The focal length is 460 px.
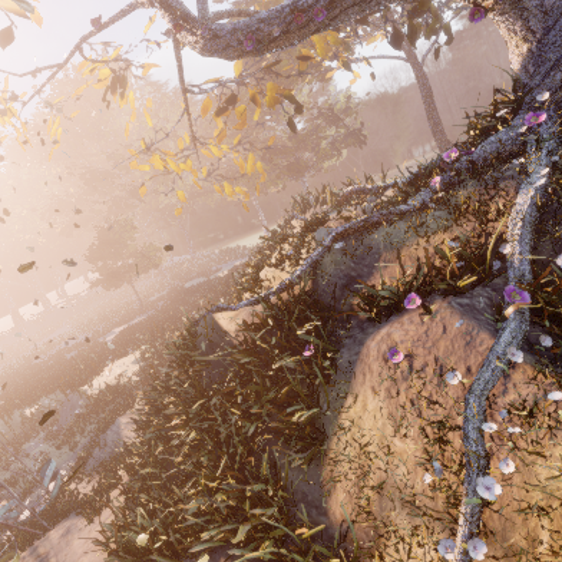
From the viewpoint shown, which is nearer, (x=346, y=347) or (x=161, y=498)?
(x=346, y=347)

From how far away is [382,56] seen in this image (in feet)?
122

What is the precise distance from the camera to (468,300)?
8.50 m

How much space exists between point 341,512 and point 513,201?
6860 mm

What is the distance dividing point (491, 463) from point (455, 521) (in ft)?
3.21

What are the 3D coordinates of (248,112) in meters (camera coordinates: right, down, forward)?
(-3.64, -17.37, 48.37)

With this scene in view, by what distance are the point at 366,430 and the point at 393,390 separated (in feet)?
2.96

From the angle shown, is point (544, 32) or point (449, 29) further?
point (449, 29)

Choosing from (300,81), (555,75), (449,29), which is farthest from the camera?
(300,81)

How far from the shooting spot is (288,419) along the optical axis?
29.5ft

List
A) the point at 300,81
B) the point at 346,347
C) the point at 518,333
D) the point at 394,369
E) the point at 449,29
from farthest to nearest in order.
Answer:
the point at 300,81
the point at 449,29
the point at 346,347
the point at 394,369
the point at 518,333

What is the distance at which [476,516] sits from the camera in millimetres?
5756

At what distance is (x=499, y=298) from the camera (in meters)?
8.45

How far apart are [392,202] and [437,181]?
2460 millimetres

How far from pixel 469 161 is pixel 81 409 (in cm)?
2029

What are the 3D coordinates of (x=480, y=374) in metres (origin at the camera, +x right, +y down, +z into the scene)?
(2.84, 1.38, 6.99)

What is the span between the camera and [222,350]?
1139 centimetres

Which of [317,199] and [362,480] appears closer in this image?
[362,480]

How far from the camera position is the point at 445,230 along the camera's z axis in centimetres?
1053

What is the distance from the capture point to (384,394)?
8.15 m

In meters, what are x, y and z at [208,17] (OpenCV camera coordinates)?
(-2.09, -7.30, 12.95)

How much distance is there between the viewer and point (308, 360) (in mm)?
10331

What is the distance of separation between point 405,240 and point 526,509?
238 inches
